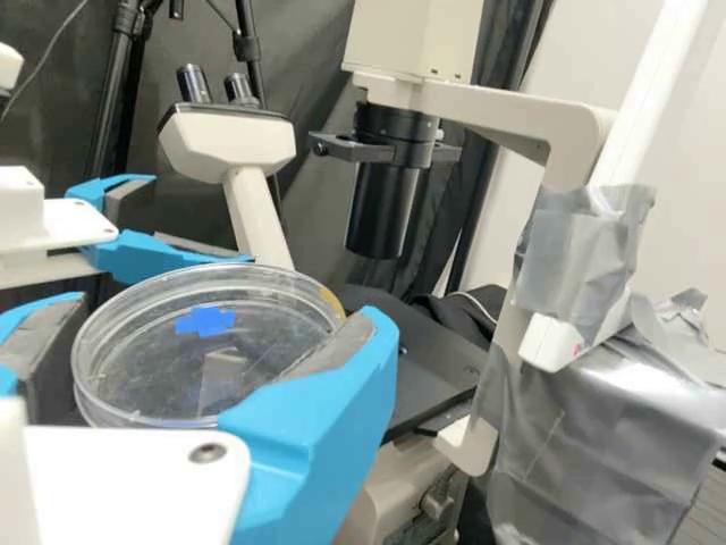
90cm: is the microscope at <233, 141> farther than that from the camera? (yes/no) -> No
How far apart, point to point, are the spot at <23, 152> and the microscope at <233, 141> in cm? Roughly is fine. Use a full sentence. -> The segment joining the spot at <23, 152> and the microscope at <233, 141> has a length of 48cm.
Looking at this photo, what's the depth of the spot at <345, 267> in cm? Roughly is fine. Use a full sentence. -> Seen from the camera, the spot at <345, 267> lies at a depth of 129cm.
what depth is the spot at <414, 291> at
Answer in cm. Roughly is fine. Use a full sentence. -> Relative to the camera, the spot at <414, 291> sits at a depth of 134cm.
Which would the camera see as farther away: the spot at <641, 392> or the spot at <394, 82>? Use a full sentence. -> When the spot at <641, 392> and the spot at <394, 82> are compared by camera distance, the farther is the spot at <394, 82>.
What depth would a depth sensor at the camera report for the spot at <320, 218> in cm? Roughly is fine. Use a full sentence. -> The distance between the lens and the spot at <320, 218> is 116cm.
